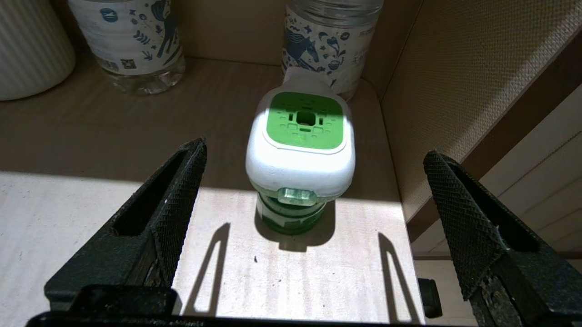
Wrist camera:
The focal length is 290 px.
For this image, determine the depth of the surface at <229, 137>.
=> 23.2 centimeters.
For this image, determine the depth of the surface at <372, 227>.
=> 19.6 centimeters.
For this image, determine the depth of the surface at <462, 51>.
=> 15.9 centimeters.
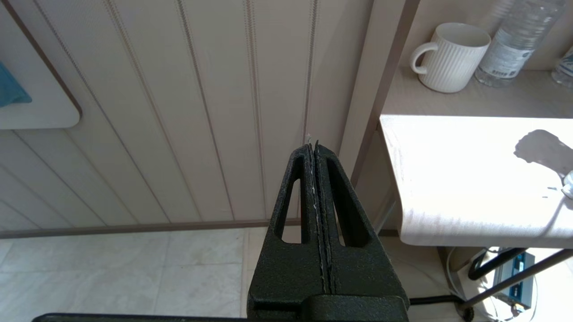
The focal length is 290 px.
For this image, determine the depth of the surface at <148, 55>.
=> 62.4 centimeters.
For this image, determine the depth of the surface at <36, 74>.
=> 64.6 centimeters.
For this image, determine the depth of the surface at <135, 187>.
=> 99.2 centimeters.
